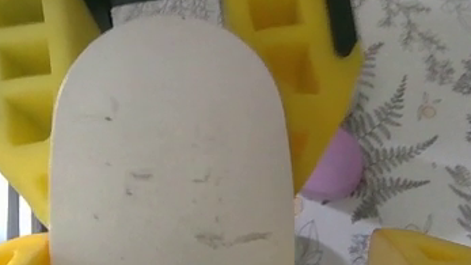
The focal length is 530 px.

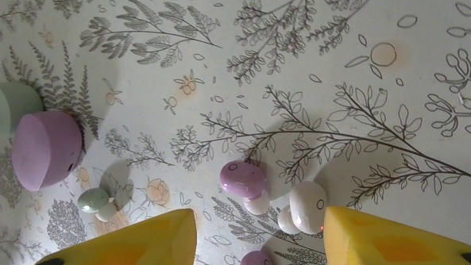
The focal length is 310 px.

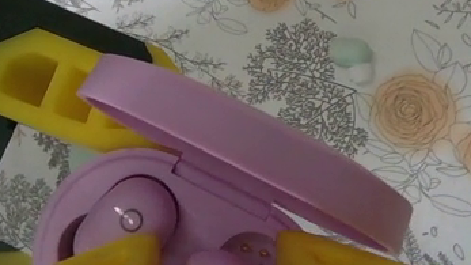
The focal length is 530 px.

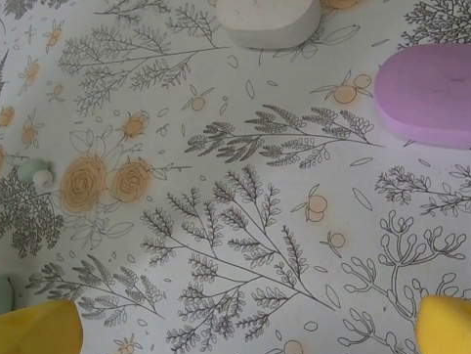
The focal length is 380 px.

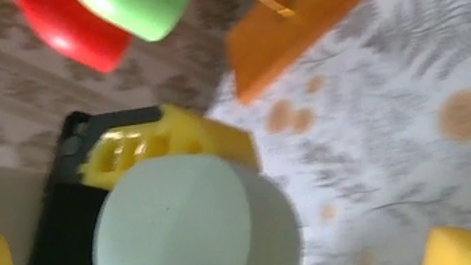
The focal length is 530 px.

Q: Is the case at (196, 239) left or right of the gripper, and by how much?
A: Left 0.5 centimetres.
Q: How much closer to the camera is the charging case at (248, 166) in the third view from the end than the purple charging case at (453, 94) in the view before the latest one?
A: 7.9 centimetres.
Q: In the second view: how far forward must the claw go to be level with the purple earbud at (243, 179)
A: Approximately 4.2 centimetres.
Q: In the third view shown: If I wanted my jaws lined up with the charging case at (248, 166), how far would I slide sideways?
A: Right 0.4 centimetres.
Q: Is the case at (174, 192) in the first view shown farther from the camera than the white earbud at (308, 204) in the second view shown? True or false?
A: False.
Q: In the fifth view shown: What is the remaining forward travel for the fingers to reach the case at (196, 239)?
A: Approximately 2.7 centimetres.
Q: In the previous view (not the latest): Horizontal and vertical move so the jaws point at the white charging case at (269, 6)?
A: Right 1.3 centimetres, up 6.6 centimetres.
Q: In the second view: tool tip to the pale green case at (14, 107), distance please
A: Approximately 20.9 centimetres.
